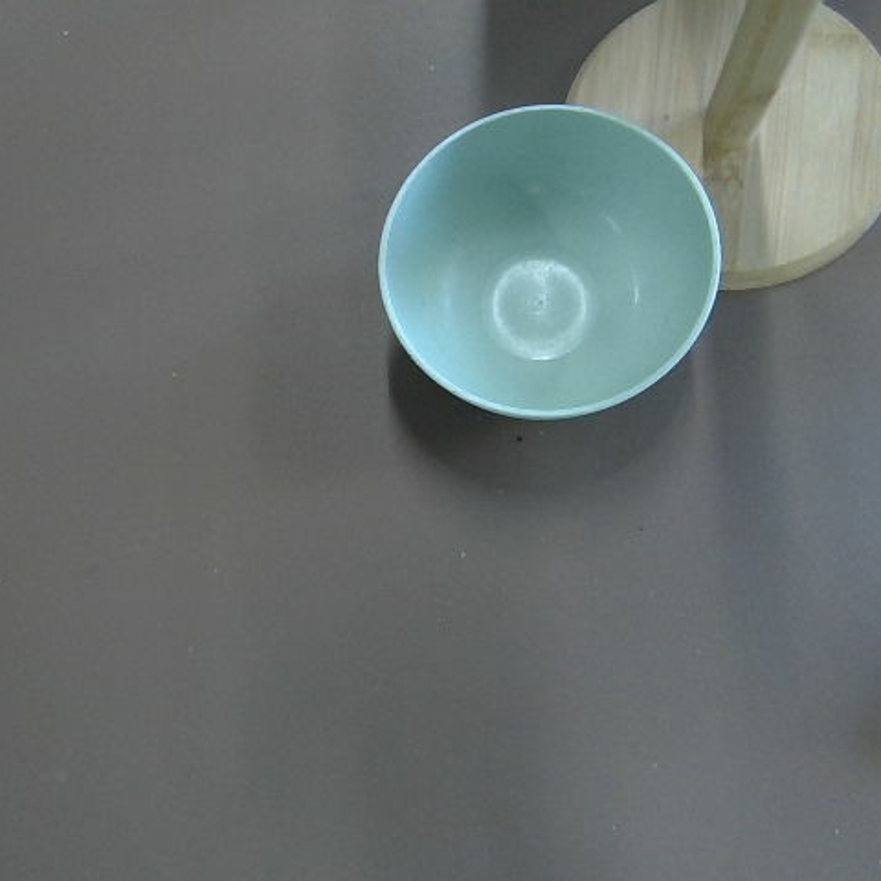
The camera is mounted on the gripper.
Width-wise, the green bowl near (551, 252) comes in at 13cm.
